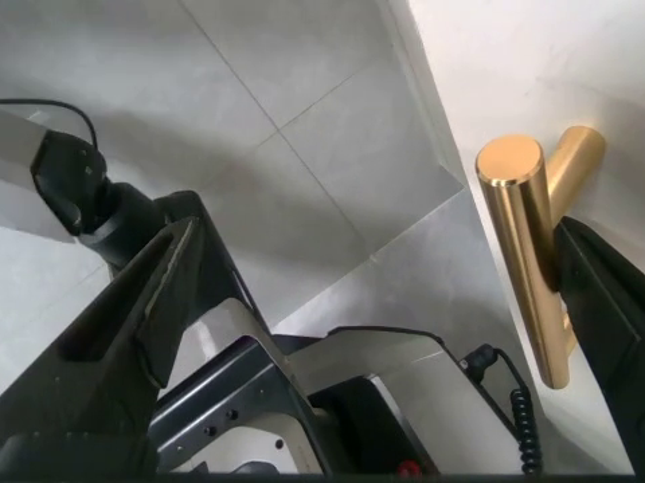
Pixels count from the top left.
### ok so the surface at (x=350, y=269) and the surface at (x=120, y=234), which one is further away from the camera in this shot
The surface at (x=350, y=269)

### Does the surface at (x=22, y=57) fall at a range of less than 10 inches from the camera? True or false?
False

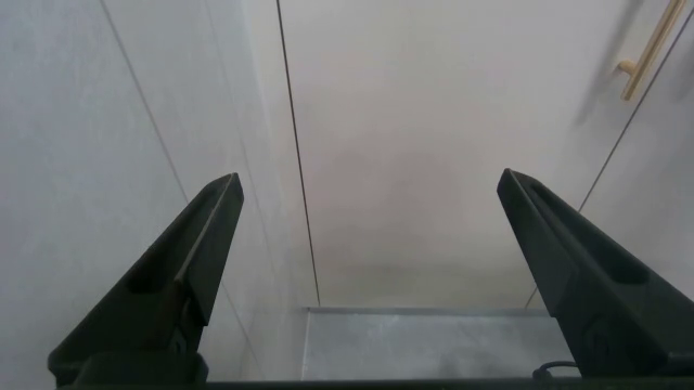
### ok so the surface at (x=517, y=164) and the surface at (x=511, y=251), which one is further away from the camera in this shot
The surface at (x=511, y=251)

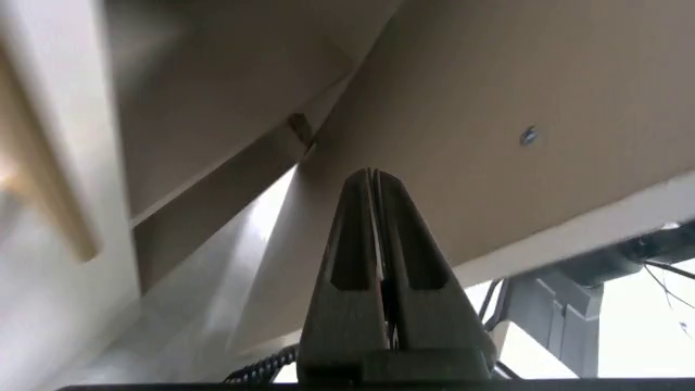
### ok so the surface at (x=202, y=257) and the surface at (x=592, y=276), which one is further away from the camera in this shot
The surface at (x=202, y=257)

